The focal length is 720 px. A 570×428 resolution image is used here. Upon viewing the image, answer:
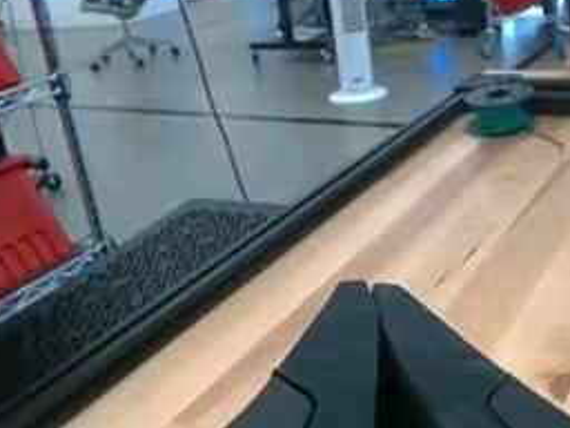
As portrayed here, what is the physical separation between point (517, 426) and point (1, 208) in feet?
4.446

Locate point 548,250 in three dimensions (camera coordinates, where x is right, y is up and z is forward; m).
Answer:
(0.177, -0.025, 0.479)

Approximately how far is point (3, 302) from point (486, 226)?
3.197 feet

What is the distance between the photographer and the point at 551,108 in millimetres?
736

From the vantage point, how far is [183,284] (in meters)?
0.486

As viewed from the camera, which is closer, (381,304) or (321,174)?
(381,304)

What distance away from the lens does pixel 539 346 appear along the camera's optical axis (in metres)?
0.385

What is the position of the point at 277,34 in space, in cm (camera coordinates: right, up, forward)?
(-5.1, 124.4, 498.3)

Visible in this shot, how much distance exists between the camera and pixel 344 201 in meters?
0.605

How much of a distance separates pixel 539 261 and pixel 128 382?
0.883 ft

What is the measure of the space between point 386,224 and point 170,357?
0.686 ft

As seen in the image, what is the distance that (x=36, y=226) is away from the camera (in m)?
1.343

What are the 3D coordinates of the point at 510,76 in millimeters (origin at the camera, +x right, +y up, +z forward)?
(258, 156, 811)

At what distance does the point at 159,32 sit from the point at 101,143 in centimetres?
210.6

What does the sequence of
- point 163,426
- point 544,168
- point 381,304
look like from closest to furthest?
point 381,304 → point 163,426 → point 544,168

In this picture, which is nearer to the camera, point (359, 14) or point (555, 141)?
point (555, 141)

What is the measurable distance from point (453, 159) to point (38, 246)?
907 millimetres

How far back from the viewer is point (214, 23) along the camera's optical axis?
547.6 centimetres

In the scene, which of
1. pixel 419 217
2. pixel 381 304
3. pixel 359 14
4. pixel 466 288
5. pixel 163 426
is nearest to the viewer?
pixel 381 304

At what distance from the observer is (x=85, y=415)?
0.392m

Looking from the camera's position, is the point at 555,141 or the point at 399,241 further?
the point at 555,141

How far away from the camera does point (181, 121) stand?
389.8 cm

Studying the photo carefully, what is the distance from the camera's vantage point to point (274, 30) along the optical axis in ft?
16.544
